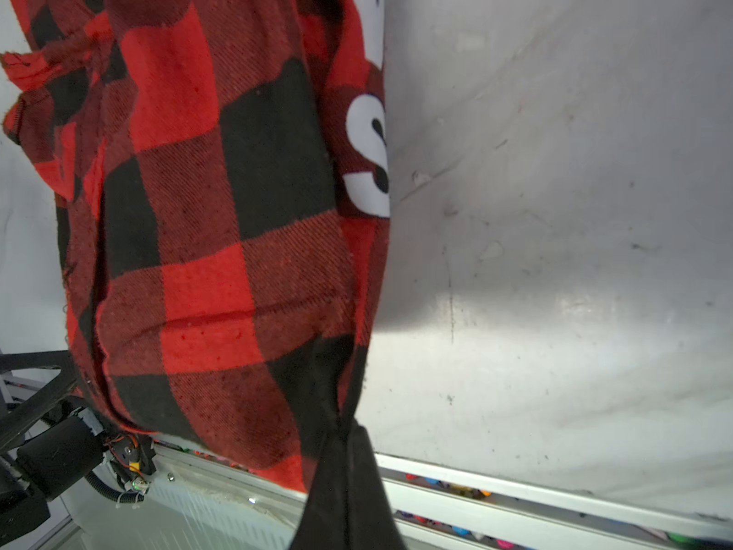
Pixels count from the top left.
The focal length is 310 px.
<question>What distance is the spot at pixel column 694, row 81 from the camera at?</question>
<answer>3.8 in</answer>
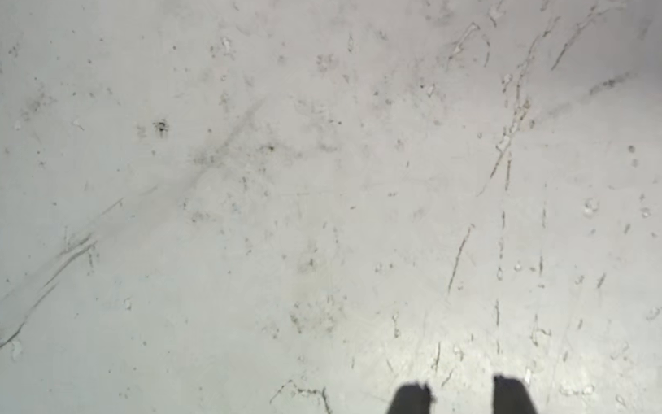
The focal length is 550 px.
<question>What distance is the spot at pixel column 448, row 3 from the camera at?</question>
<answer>6.0 in</answer>
